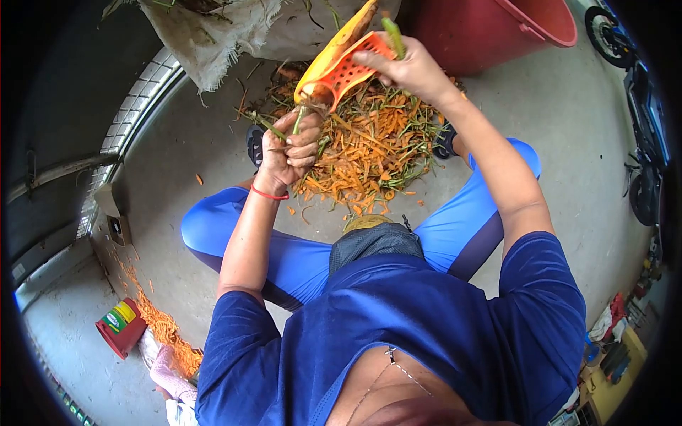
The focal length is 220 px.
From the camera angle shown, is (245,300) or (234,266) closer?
(245,300)

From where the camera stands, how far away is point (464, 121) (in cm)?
22.2

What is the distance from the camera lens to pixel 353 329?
0.689 ft

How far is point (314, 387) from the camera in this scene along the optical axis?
14.0 centimetres

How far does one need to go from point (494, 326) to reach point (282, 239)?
1.319 feet

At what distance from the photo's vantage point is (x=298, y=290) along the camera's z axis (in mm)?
419

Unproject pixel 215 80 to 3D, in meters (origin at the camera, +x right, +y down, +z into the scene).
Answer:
(-0.314, -0.330, 0.396)

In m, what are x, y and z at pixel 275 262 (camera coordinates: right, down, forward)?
(-0.133, 0.097, 0.414)

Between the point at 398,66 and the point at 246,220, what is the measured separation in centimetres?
30.1

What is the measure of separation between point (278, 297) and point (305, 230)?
47.8 cm

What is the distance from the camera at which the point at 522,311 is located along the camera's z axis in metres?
0.132

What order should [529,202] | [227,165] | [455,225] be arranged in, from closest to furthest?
[529,202]
[455,225]
[227,165]

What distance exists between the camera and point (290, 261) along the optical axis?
43.7 centimetres

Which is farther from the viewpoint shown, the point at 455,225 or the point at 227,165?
the point at 227,165

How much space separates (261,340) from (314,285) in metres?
0.243

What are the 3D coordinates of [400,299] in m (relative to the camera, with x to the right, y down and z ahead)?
(0.064, 0.095, 0.223)

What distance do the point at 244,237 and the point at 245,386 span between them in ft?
0.748

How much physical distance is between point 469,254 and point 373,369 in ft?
1.044

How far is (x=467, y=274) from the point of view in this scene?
1.333ft

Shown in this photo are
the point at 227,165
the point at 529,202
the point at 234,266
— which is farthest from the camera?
the point at 227,165

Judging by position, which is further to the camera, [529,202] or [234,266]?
[234,266]

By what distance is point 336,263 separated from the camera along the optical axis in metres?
0.446

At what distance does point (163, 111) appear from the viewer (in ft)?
2.381
